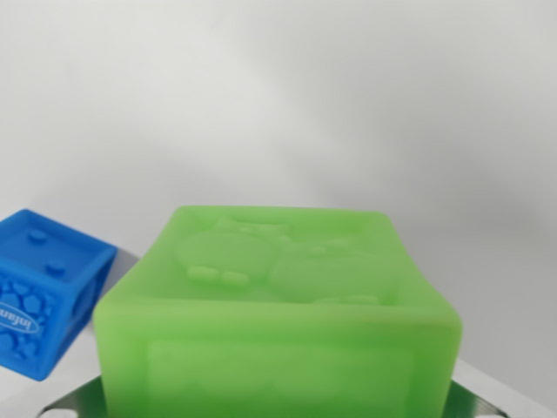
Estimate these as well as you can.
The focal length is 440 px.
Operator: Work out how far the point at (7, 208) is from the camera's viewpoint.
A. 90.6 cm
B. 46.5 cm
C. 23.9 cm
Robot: C.
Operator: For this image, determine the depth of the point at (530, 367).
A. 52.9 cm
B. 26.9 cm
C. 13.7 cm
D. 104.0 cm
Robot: B.
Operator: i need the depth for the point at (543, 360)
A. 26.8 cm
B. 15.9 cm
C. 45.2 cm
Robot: A.
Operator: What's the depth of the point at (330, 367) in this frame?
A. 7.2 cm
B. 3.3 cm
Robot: A.
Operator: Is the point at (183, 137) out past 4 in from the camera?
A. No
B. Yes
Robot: B.
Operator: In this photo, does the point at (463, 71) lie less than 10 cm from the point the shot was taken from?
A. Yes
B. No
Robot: B.
